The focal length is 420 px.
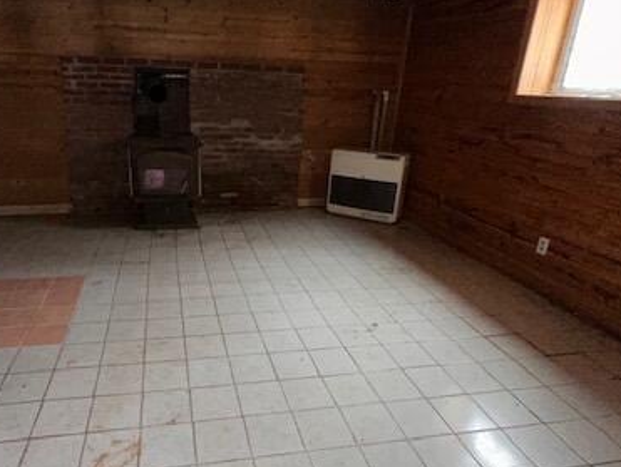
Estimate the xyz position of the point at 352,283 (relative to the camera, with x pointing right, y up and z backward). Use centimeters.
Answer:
(27, -37, -318)

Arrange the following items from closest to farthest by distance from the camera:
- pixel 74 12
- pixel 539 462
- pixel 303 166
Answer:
1. pixel 539 462
2. pixel 74 12
3. pixel 303 166

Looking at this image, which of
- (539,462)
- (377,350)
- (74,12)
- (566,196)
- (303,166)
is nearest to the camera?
(539,462)

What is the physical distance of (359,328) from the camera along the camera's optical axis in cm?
260

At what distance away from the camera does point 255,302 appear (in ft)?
9.12

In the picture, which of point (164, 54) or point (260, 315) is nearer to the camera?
point (260, 315)

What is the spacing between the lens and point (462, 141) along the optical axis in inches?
157

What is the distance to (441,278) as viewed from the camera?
3393mm

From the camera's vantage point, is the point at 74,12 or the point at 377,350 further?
the point at 74,12

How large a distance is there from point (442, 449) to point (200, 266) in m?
2.05

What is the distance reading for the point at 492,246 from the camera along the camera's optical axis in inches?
145

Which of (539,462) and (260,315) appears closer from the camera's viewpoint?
(539,462)

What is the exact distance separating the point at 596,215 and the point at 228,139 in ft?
10.4

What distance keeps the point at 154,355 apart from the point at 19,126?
3.13 m

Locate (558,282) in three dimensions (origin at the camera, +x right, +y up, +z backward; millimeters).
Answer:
(1599, -326, -3140)

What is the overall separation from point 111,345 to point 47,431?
59 centimetres

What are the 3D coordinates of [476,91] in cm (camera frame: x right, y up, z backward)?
(133, 119, -383)

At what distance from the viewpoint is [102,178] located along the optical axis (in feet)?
13.5

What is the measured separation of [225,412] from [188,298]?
3.45 feet

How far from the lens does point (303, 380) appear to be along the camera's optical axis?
82.4 inches

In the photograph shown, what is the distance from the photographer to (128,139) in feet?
12.5

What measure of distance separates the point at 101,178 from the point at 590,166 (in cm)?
405

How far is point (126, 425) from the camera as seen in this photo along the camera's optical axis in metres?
1.66
